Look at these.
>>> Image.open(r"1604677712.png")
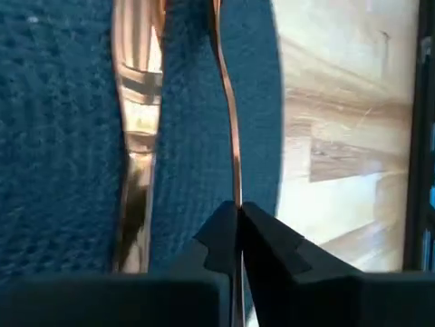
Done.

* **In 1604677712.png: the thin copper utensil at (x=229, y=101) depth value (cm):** 13.3
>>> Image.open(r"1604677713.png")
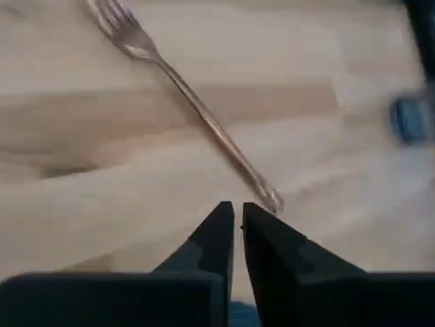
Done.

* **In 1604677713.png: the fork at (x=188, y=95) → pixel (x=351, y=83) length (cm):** 18.3
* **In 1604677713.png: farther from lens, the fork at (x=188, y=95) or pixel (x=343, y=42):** pixel (x=343, y=42)
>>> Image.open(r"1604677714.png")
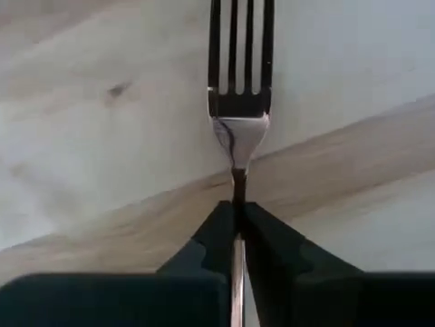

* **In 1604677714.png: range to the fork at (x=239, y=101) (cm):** 10.0
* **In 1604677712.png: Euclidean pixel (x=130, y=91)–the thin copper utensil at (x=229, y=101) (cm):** 4.7
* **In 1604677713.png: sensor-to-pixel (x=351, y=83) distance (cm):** 28.5
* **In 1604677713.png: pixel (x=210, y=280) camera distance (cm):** 3.5
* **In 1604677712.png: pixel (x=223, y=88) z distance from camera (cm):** 13.5
